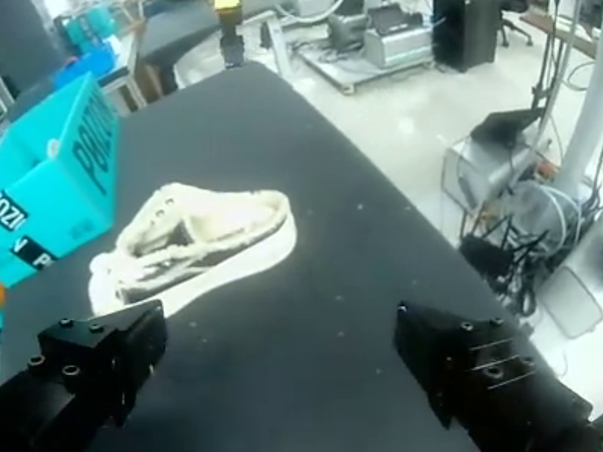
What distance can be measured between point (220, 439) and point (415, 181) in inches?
50.90

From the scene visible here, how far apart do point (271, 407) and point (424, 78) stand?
211.9 cm

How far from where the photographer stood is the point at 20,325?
1.151ft

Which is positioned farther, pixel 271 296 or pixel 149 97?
pixel 149 97

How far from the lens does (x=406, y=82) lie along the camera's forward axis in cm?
184.0

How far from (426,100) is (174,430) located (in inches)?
75.70

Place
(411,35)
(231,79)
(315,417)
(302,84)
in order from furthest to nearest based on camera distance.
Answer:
(302,84) → (411,35) → (231,79) → (315,417)

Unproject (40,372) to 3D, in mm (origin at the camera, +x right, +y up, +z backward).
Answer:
(-60, -37, -51)

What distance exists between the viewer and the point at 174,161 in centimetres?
51.4

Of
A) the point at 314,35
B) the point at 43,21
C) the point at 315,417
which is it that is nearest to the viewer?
the point at 315,417

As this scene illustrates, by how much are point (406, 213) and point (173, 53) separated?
3.899 ft

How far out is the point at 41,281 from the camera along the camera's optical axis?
400 mm

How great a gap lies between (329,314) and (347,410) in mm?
99

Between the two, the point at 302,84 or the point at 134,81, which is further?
the point at 302,84

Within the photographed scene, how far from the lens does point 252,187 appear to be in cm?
43.9

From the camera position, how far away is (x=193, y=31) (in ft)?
3.614

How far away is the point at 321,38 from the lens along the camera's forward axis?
2.304 meters

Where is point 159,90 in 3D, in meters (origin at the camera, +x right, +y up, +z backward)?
(-0.672, 0.638, -1.319)

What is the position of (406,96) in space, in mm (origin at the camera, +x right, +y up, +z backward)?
(648, 764, -1748)

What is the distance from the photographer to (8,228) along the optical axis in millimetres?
337

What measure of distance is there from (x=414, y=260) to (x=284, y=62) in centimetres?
132.8

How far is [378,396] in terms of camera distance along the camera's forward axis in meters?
0.253

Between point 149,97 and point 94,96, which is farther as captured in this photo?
point 149,97
